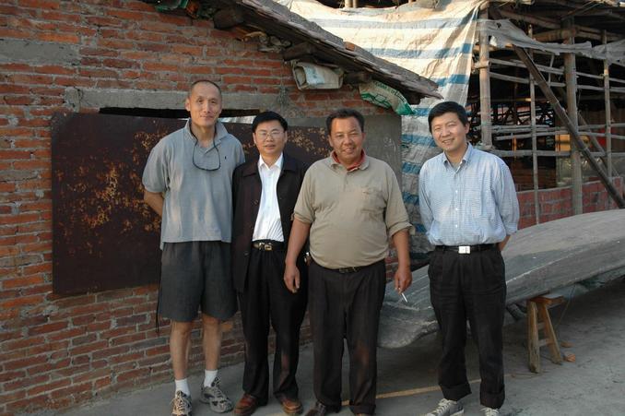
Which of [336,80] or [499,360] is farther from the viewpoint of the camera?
[336,80]

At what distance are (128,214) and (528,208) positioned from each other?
5985mm

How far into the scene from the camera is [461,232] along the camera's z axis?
365 cm

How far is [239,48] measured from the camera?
5.02m

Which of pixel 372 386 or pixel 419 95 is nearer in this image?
pixel 372 386

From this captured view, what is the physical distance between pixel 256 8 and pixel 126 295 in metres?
2.45

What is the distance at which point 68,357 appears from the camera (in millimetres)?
4219

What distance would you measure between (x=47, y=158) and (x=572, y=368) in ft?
14.8

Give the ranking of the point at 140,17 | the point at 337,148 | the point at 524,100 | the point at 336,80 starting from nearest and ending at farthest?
the point at 337,148 < the point at 140,17 < the point at 336,80 < the point at 524,100

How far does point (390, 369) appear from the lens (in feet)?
16.3

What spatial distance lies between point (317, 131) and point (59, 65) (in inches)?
89.1

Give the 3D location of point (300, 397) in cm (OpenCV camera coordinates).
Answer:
(-9, 144, 435)

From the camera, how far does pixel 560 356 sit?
193 inches

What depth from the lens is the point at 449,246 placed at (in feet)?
12.2

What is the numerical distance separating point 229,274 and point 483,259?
172 cm

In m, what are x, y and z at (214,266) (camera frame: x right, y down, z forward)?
(-0.68, 0.40, 3.93)

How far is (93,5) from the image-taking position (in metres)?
4.28

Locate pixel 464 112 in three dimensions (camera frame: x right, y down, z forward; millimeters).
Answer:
(985, -617, 3707)

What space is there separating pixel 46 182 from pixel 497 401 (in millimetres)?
3469

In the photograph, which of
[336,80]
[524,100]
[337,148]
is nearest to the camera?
[337,148]

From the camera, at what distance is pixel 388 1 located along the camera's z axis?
949cm

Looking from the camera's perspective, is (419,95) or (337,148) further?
(419,95)

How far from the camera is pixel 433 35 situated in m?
7.29
